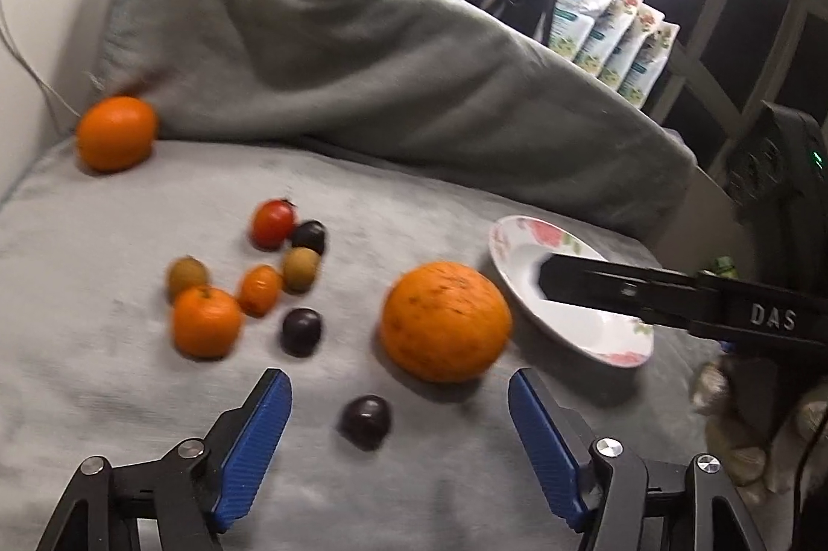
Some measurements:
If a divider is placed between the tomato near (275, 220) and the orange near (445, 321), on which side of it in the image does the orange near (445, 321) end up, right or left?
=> right
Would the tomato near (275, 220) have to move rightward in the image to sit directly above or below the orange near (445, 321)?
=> yes
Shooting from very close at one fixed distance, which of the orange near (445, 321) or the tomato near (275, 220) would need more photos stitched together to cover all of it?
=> the orange
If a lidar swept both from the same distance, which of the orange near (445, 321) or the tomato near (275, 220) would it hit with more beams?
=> the orange
